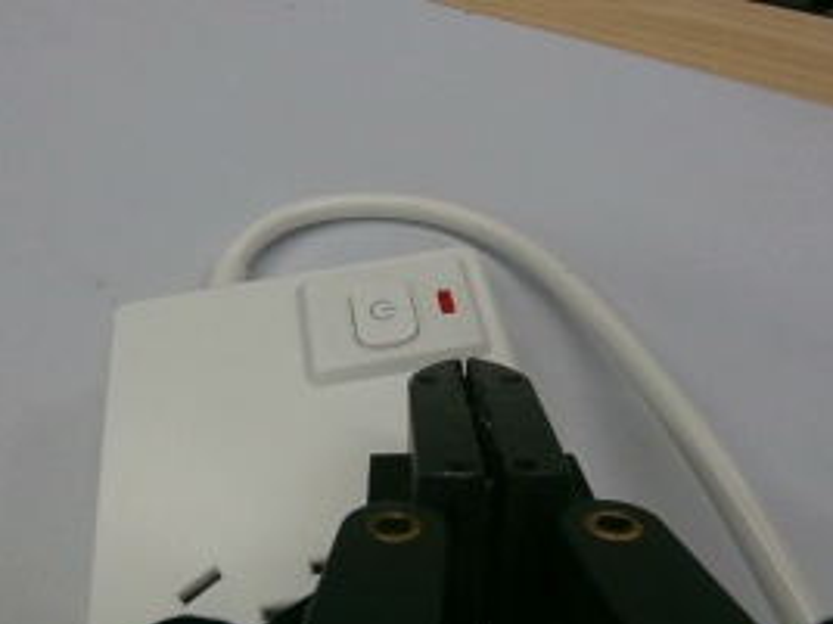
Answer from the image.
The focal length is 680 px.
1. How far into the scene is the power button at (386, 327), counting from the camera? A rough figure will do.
I'd say 14 cm.
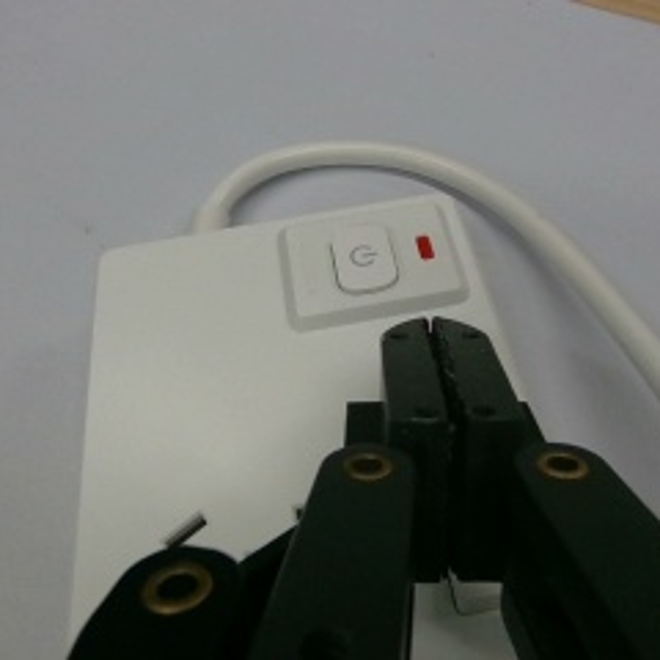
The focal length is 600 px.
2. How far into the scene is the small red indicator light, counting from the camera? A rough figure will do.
I'd say 13 cm.
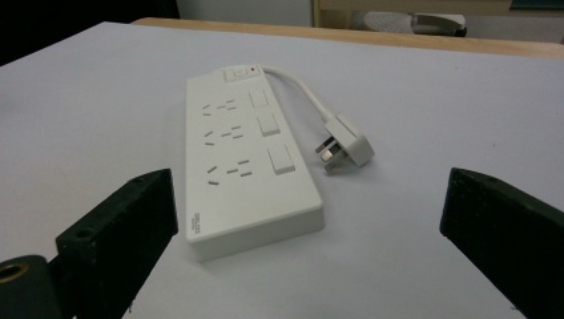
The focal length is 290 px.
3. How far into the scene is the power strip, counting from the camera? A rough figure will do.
I'd say 18 cm.
